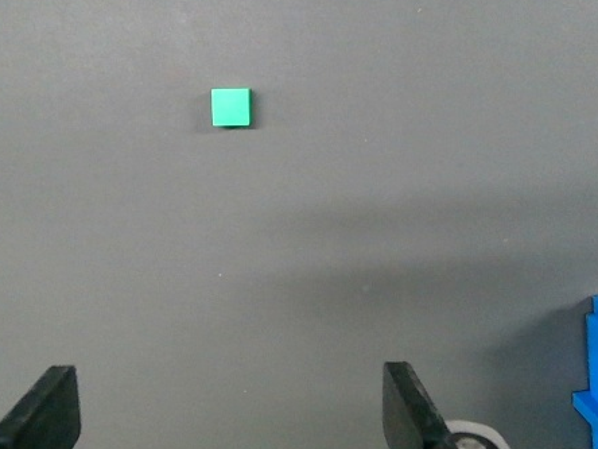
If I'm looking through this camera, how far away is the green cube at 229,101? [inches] 20.1 inches
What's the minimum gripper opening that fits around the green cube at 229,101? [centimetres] 3.7 centimetres
